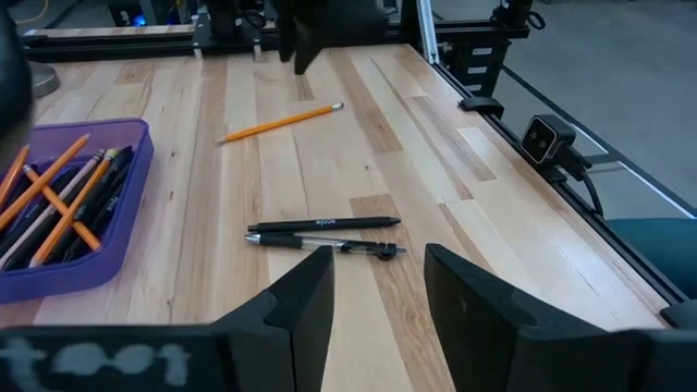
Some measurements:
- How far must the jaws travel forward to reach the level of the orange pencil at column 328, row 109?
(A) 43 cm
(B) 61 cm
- (A)
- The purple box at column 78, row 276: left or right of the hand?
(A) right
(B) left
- (B)
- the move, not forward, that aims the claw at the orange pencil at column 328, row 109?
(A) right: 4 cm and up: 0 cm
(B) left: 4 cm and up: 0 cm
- (B)
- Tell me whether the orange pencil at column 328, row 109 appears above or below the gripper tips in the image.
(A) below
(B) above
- (B)
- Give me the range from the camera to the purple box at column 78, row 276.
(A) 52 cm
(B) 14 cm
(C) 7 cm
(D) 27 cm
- (D)
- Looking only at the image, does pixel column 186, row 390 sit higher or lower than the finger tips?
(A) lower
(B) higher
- (A)
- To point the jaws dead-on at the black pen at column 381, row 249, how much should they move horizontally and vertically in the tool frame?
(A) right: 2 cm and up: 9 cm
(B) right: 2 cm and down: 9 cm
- (B)
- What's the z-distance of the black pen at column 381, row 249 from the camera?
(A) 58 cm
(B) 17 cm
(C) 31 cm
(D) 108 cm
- (C)
